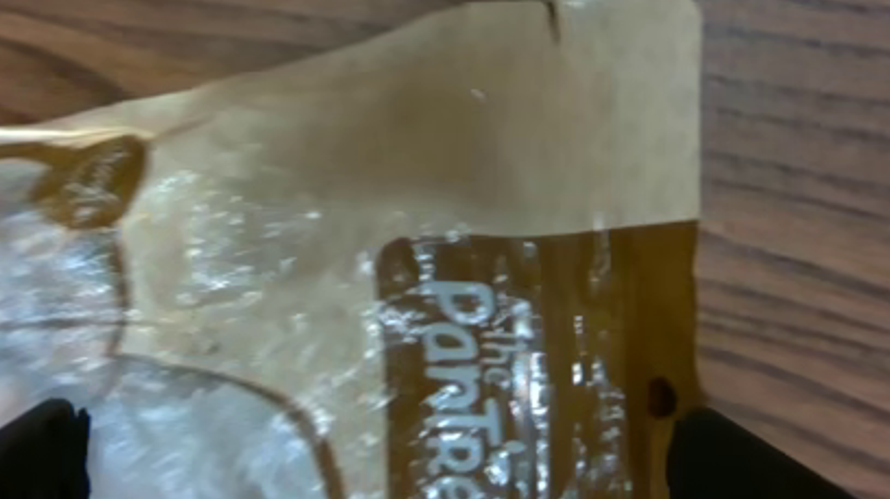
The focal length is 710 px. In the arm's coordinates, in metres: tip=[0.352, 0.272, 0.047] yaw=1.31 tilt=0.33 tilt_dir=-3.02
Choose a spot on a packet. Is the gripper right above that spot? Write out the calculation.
Packet: at (330, 260)
Going straight down, the gripper lands at: (422, 339)
Gap right in the picture ≈ -0.016 m
Gap up in the picture ≈ 0.015 m
Picture right, in the arm's axes = (cos(yaw), sin(yaw)) = (cos(1.31), sin(1.31)) = (0.258, 0.966)
Picture up, in the arm's axes = (-sin(yaw), cos(yaw)) = (-0.966, 0.258)
Move = gap right · picture right + gap up · picture up = -0.016 · (0.258, 0.966) + 0.015 · (-0.966, 0.258) = (-0.019, -0.012) m
Target = tip + move = (0.352, 0.272) + (-0.019, -0.012) = (0.333, 0.260) m
Length of the move = √((-0.019)² + (-0.012)²) = 0.022 m
Lined up (within 0.02 m)? 0.022 ≥ 0.02, so no
